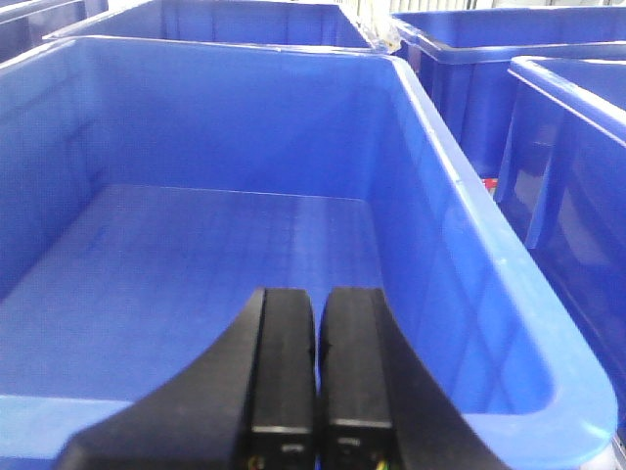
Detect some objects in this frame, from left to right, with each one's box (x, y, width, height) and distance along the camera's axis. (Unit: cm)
- blue plastic bin: [0, 38, 616, 432], 53.3 cm
- blue plastic bin: [46, 0, 340, 52], 84.0 cm
- blue plastic bin: [394, 7, 232, 170], 54.7 cm
- blue plastic bin: [496, 59, 130, 378], 41.5 cm

